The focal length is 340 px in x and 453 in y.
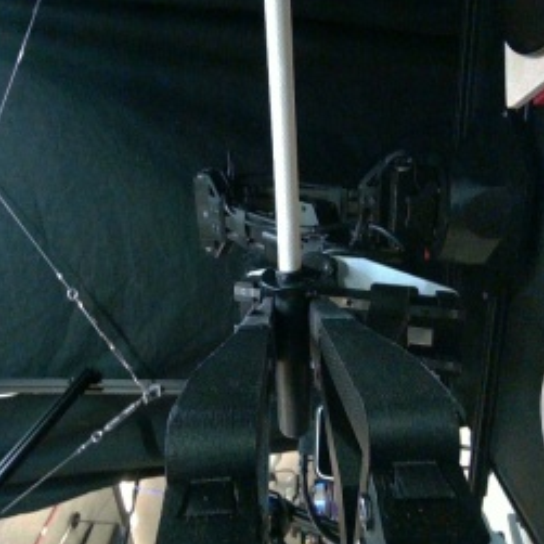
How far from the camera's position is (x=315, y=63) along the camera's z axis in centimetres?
57.5

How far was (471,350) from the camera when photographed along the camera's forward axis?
0.486m

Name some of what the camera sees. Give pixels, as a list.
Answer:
- sharpener [278,126]

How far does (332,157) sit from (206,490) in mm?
566

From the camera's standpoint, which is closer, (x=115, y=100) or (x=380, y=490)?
(x=380, y=490)

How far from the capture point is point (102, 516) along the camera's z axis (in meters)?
2.586

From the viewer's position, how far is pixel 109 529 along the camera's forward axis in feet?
8.455

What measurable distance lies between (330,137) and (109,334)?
1.607 ft

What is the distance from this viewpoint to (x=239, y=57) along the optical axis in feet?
1.912

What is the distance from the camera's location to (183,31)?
57.6 centimetres

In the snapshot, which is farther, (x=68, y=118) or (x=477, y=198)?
(x=68, y=118)

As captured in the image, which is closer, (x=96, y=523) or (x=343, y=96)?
(x=343, y=96)

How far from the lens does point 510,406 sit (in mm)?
419

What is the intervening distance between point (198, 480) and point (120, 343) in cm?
64.0

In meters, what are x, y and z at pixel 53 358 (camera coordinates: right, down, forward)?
(-0.419, 0.124, 0.649)

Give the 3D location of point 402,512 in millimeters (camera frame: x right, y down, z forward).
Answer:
(25, 35, 65)

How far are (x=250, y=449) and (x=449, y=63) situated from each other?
0.656 meters

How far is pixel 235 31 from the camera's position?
57.7cm
